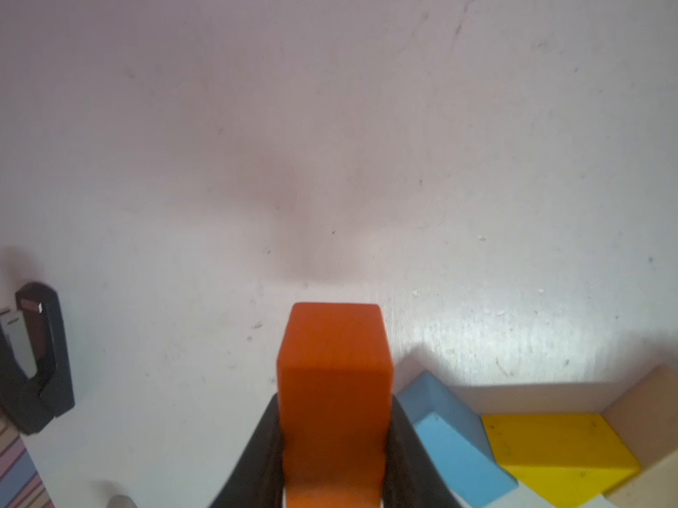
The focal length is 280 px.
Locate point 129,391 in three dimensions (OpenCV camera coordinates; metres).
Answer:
(-0.166, 0.101, 0.220)

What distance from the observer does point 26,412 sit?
0.202 metres

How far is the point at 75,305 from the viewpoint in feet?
0.673

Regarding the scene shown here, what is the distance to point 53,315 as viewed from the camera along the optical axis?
0.673 ft

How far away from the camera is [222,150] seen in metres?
0.154

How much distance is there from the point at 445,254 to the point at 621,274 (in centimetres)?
7.8

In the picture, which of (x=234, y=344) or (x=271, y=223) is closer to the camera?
(x=271, y=223)

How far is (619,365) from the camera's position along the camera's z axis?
0.490ft

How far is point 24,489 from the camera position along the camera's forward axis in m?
0.298

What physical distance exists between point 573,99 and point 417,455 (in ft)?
0.466

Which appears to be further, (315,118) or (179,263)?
(179,263)

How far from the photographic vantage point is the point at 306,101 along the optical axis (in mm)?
140

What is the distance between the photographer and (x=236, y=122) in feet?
0.487

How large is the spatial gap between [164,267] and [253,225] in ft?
0.234

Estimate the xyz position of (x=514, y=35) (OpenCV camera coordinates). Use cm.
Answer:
(7.2, -8.5, 11.9)

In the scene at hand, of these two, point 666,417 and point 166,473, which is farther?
point 166,473

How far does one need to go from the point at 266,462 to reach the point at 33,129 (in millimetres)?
237
